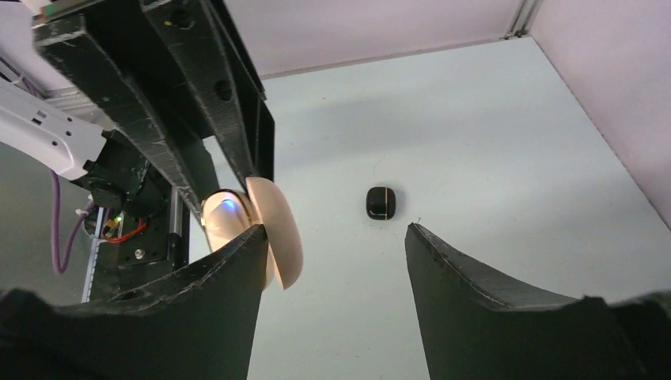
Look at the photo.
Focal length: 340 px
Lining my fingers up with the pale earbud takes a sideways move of 47 mm left.
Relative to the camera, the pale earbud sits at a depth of 155 mm.
